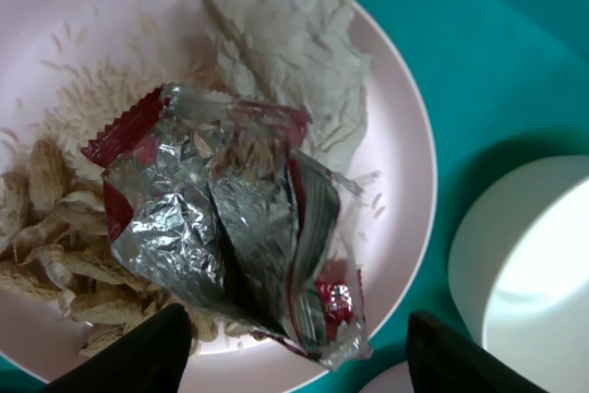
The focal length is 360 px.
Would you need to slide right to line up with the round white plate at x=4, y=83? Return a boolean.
False
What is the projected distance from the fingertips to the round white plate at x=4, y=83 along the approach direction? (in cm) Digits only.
5.0
